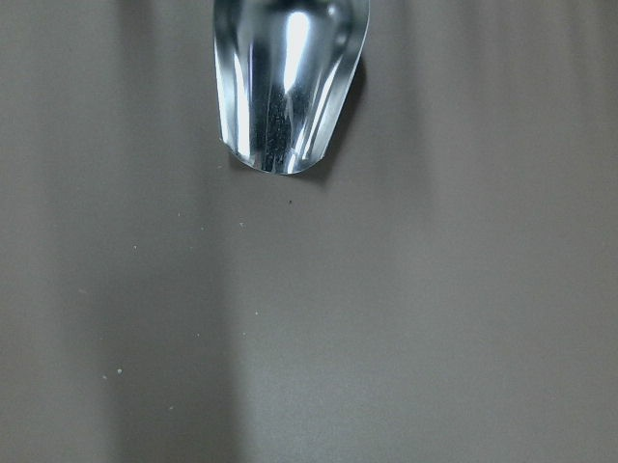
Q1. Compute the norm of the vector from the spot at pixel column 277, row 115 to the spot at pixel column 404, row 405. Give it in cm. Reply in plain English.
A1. Roughly 22 cm in a straight line.

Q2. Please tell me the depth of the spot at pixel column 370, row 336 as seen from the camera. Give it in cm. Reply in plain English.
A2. I'd say 32 cm.

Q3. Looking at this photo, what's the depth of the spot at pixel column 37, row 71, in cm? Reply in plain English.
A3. It's 31 cm away.

